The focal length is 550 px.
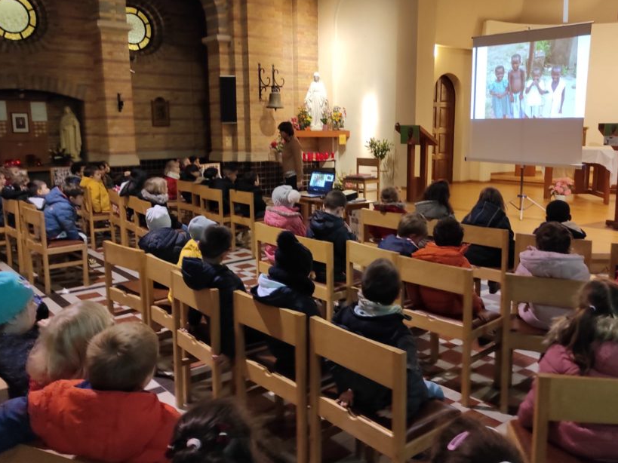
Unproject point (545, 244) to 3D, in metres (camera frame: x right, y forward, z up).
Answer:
(1.26, 2.92, -0.07)

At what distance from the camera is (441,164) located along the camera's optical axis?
1162cm

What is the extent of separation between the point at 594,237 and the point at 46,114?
9034 millimetres

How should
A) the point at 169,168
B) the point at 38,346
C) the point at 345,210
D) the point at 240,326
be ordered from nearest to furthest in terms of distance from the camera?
1. the point at 38,346
2. the point at 240,326
3. the point at 345,210
4. the point at 169,168

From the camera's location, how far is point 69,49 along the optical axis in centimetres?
990

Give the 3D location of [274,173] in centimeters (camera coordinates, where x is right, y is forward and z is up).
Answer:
(-68, 1089, 114)

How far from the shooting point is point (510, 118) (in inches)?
306

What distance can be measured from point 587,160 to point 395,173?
320cm

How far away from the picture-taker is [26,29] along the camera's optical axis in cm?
947

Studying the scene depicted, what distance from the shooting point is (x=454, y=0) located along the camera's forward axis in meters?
10.2

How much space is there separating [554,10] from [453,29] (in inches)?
102

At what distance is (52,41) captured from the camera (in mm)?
9697

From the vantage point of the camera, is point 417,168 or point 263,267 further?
point 417,168

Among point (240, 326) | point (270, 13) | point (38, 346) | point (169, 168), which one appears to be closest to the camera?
point (38, 346)

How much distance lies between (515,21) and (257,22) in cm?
537

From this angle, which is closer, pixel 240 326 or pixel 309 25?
pixel 240 326

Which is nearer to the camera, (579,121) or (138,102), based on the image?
(579,121)

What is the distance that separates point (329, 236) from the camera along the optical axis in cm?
400

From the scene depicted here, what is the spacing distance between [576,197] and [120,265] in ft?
26.8

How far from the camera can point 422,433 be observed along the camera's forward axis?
197 cm

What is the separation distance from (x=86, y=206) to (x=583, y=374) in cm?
618

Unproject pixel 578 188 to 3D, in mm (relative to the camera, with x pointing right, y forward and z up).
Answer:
(4634, 9402, 747)

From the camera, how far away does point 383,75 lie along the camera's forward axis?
10.0m
